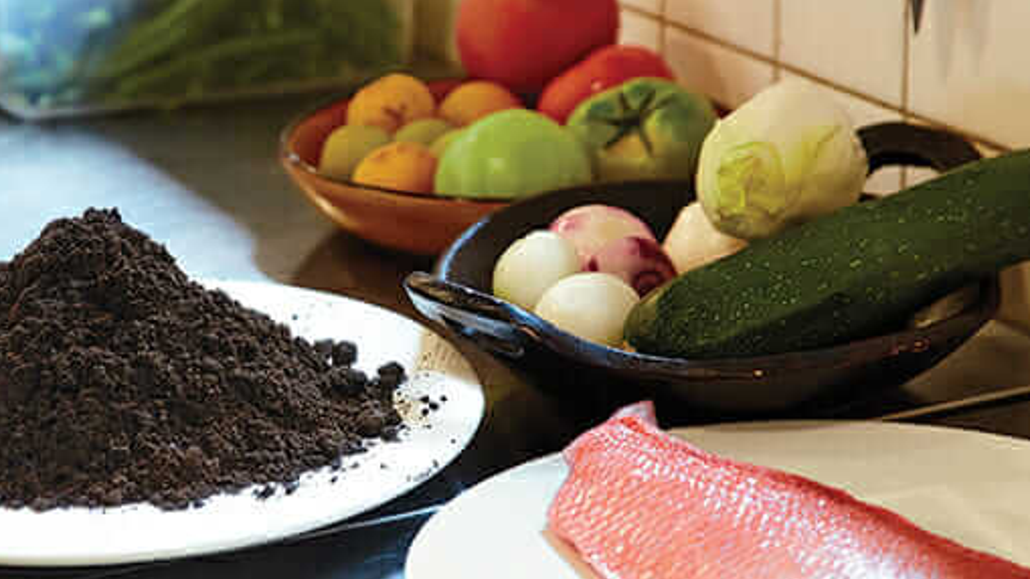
1. Can you tell how far the spot at pixel <209, 197> is from the camera? No need to be exact.
About 1.5 meters.
2. Hey, which is nearer the camera, the green tomato at <512, 158> or the black metal bowl at <680, 375>?
The black metal bowl.
3. distance from the black metal bowl at <680, 375> to the orange fruit at <391, 102>? No need to be exact.
About 0.4 meters.
